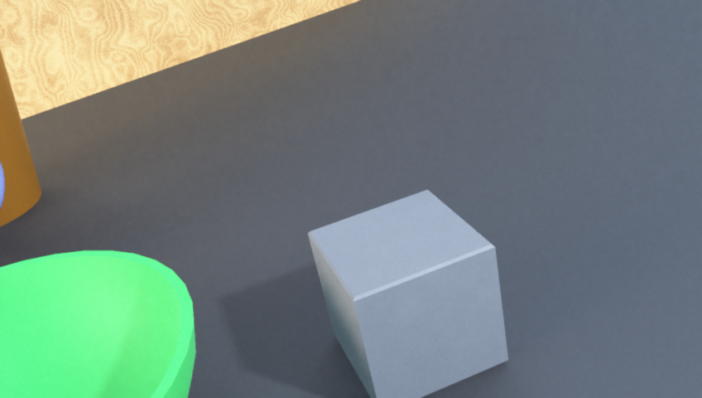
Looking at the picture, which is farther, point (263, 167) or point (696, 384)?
point (263, 167)

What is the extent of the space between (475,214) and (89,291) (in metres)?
0.14

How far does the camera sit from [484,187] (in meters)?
0.28

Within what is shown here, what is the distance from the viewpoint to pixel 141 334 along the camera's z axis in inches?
8.09

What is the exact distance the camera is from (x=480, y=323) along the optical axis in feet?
0.60

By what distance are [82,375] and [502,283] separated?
13.5 cm

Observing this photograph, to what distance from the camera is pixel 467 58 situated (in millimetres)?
434

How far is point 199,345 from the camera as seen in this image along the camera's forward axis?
227 millimetres

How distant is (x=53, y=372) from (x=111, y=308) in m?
0.03

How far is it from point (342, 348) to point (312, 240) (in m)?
0.04

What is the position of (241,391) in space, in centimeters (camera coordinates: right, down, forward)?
(-3.2, 5.7, 20.3)

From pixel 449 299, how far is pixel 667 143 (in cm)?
15.9

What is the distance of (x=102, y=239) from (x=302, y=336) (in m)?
0.14

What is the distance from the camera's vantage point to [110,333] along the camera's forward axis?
21.3cm

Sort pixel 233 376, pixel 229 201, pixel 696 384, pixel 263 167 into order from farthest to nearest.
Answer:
1. pixel 263 167
2. pixel 229 201
3. pixel 233 376
4. pixel 696 384

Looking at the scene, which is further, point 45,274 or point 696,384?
point 45,274

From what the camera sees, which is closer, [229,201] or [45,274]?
[45,274]

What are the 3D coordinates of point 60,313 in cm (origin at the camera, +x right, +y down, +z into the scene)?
(-9.2, 3.6, 21.8)

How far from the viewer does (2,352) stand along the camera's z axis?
21.5cm

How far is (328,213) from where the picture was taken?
11.42 inches

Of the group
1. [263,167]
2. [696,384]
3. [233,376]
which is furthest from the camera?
[263,167]

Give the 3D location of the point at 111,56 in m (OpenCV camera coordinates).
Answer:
(-0.212, -0.126, 0.609)

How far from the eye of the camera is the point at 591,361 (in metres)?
0.19
